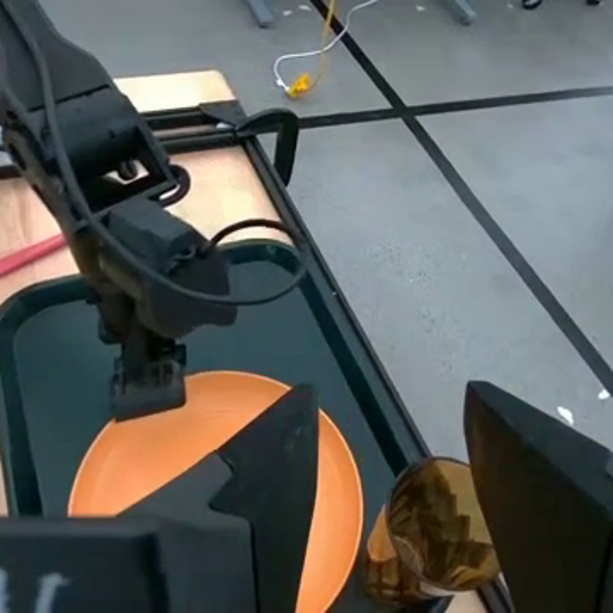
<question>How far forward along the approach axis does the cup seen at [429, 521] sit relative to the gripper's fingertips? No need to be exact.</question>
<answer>11 inches</answer>
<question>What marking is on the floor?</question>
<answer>Dark crossing lines</answer>
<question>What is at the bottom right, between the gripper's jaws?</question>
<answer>It's a see-through amber-brown cup.</answer>
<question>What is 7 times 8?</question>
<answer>56</answer>
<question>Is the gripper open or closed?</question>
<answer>It's open</answer>
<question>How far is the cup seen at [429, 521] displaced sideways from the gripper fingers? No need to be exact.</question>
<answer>3 inches right</answer>
